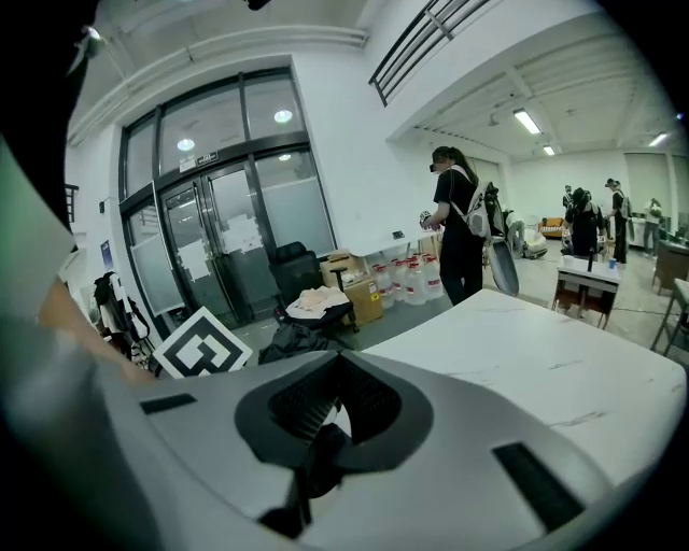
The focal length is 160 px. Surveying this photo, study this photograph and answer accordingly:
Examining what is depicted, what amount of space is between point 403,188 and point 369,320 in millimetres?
2117

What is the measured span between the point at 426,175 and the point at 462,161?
1953 millimetres

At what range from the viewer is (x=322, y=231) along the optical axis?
2.471 m

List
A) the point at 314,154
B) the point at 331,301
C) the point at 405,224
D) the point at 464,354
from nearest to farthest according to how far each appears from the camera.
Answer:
1. the point at 464,354
2. the point at 331,301
3. the point at 314,154
4. the point at 405,224

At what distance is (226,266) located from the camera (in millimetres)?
2130

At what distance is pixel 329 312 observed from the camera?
1.248 meters

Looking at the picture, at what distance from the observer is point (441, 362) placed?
0.920ft

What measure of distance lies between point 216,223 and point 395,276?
263.1 centimetres

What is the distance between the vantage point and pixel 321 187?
228.9 cm

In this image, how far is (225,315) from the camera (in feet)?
7.330

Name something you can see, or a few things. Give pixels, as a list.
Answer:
- person [458, 226]
- table [538, 354]

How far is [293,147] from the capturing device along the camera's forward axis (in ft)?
6.781

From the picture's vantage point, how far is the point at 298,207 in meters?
2.305

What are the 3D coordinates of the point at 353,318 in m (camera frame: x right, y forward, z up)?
(0.111, 1.649, -0.468)

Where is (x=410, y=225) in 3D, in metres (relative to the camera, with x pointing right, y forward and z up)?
(1.124, 2.523, 0.791)

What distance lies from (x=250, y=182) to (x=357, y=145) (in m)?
1.688

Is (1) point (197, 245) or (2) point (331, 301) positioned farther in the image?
(1) point (197, 245)
